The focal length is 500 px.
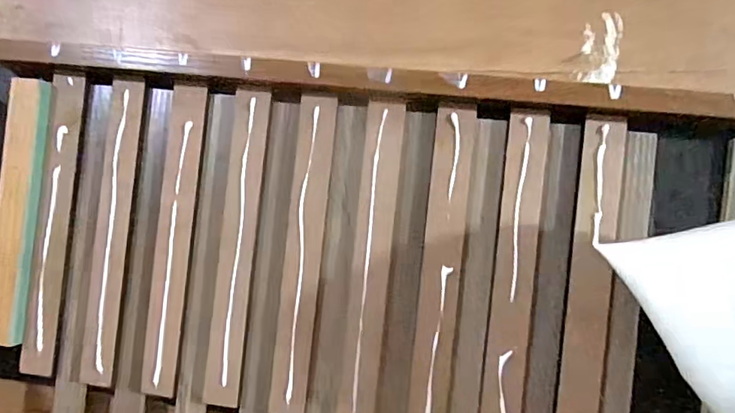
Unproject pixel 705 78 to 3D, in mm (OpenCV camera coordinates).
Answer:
(180, -69, 282)

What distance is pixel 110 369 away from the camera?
269 mm

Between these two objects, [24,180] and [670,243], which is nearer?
[670,243]

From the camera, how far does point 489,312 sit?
265mm

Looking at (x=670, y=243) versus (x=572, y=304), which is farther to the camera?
(x=572, y=304)

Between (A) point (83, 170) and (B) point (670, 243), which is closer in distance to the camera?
(B) point (670, 243)

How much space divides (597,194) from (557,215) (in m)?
0.021

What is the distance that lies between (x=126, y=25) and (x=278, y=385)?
230 millimetres

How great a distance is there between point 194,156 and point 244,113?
37 millimetres

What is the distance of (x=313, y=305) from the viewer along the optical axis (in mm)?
266

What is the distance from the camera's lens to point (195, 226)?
27.1cm

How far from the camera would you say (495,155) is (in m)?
0.264

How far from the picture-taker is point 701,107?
9.72 inches

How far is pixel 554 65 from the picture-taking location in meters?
0.286

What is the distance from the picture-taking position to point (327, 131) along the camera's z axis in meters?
0.267

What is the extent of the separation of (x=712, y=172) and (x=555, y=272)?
9.3 cm

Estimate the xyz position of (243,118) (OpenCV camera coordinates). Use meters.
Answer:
(-0.068, -0.048, 0.266)

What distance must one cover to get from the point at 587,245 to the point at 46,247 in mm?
291

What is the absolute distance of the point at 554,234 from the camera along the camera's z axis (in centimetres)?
26.5

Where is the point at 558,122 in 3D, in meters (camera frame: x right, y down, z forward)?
(0.097, -0.043, 0.266)

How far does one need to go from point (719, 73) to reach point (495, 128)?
12.7 centimetres
